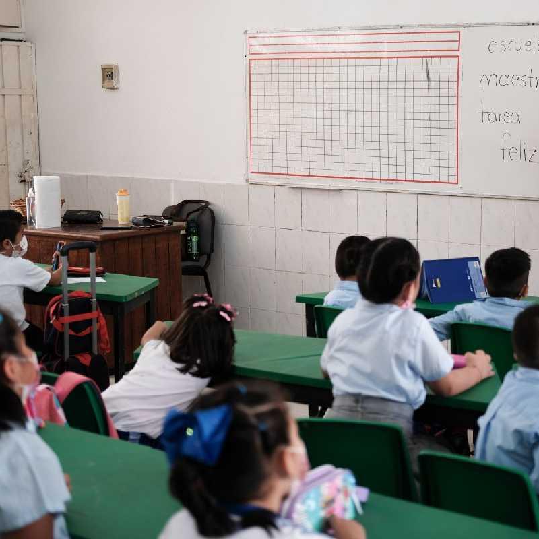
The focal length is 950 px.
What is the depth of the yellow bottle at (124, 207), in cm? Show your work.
Edge pixels: (122, 188), (124, 225)
Physical size ≈ 24.1 cm
Size in pixels = √((124 - 122)² + (225 - 188)²) = 37 px
Distance from the camera = focal length · physical size / size in pixels = 950 · 24.1 / 37 = 618.8 cm
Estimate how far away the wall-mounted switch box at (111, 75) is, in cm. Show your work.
Edge pixels: (110, 64), (110, 90)
Physical size ≈ 20.6 cm
Size in pixels = 90 - 64 = 26 px
Distance from the camera = focal length · physical size / size in pixels = 950 · 20.6 / 26 = 752.7 cm
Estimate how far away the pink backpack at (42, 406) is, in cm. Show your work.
Edge pixels: (41, 384), (41, 427)
Physical size ≈ 12.7 cm
Size in pixels = 427 - 384 = 43 px
Distance from the camera = focal length · physical size / size in pixels = 950 · 12.7 / 43 = 280.6 cm
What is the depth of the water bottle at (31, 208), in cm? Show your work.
Edge pixels: (29, 187), (30, 226)
Physical size ≈ 26.4 cm
Size in pixels = √((30 - 29)² + (226 - 187)²) = 39 px
Distance from the camera = focal length · physical size / size in pixels = 950 · 26.4 / 39 = 643.1 cm
